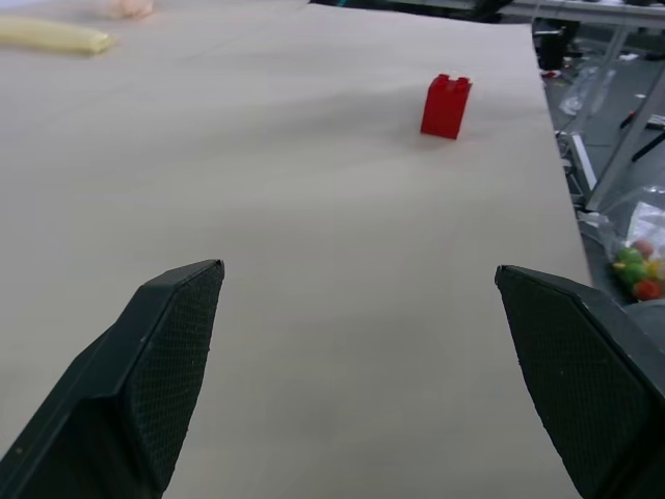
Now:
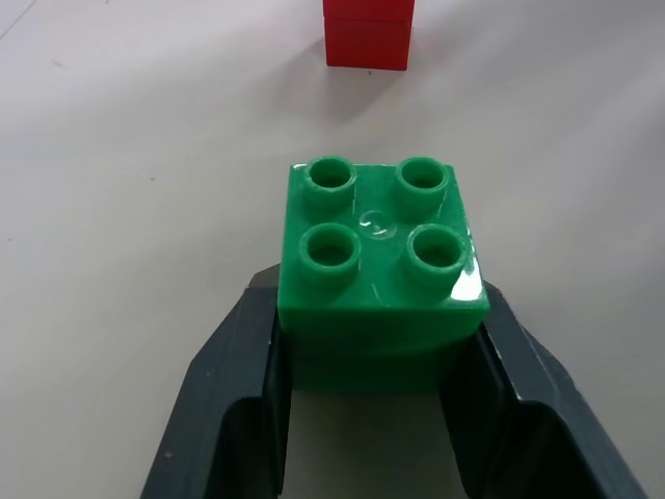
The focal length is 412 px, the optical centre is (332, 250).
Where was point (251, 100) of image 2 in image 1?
[217, 143]
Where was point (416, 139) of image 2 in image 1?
[274, 170]
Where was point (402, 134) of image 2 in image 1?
[270, 168]
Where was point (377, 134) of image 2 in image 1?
[260, 166]
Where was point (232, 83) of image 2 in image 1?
[213, 136]
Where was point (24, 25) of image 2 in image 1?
[134, 93]
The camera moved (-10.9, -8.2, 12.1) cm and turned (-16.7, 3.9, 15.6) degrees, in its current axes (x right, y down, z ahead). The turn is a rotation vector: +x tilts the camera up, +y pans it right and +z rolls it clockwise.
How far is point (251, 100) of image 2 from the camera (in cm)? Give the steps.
Same point in image 1: (217, 143)
Lens distortion: small
Corrected for the turn = (217, 143) rotated by (16.7, -3.9, -15.6) degrees = (124, 44)
Shift in x = 124 - 251 = -127 px
Pixels from centre = 124 - 332 = -208 px
Depth = (focal length * move right - pixels from centre * move ahead) / shift = (412 * (-10.9) - (-208) * 12.1) / (-127) = (-4490.8 - (-2516.8)) / (-127) = -1974 / (-127) = 15.5 cm
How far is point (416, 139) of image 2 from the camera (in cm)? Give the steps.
Same point in image 1: (274, 170)
Lens distortion: small
Corrected for the turn = (274, 170) rotated by (16.7, -3.9, -15.6) degrees = (198, 59)
Shift in x = 198 - 416 = -218 px
Pixels from centre = 198 - 332 = -134 px
Depth = (focal length * move right - pixels from centre * move ahead) / shift = (412 * (-10.9) - (-134) * 12.1) / (-218) = (-4490.8 - (-1621.4)) / (-218) = -2869.4 / (-218) = 13.2 cm
